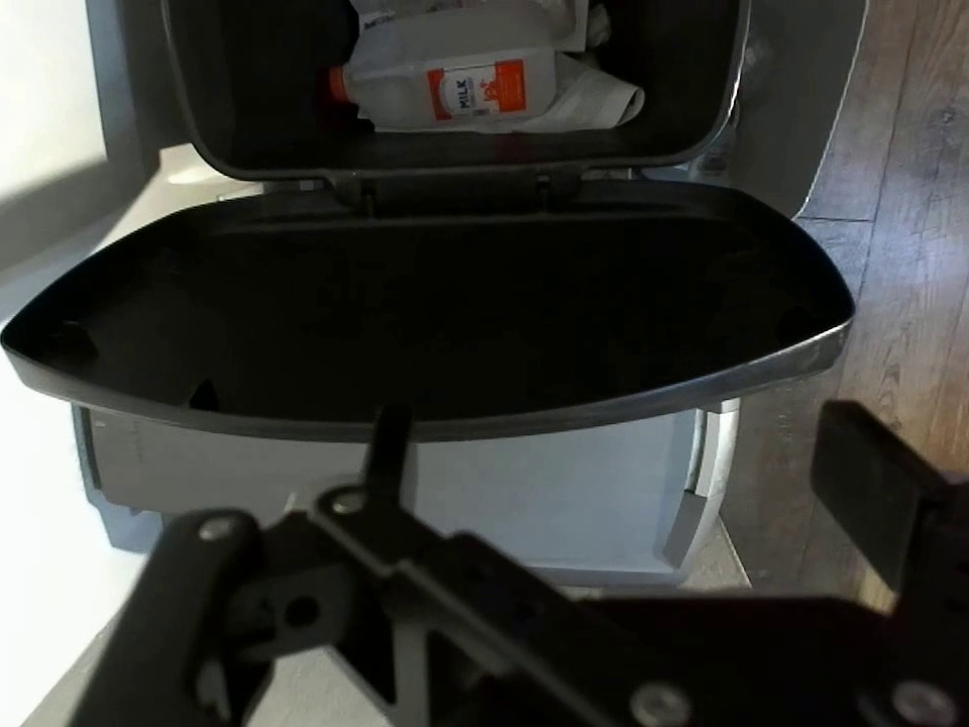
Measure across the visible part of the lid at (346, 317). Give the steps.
Actual span ≈ 39.0 cm
Edges: (4, 330), (851, 298)
Span in pixels = √((851 - 4)² + (330 - 298)²) = 848 px
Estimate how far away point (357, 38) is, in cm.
91.1
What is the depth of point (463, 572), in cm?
9.2
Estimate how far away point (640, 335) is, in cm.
35.5
